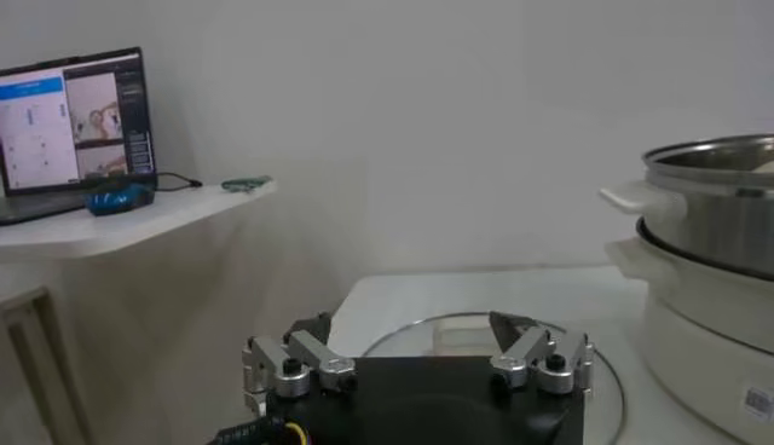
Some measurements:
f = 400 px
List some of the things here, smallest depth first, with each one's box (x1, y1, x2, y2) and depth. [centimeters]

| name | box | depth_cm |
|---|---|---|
| stainless steel steamer pot | [600, 134, 774, 281] | 29.1 |
| white electric cooker | [600, 134, 774, 445] | 30.5 |
| blue computer mouse | [86, 180, 155, 216] | 47.7 |
| white electric cooker | [329, 266, 739, 445] | 52.8 |
| laptop | [0, 48, 156, 225] | 71.9 |

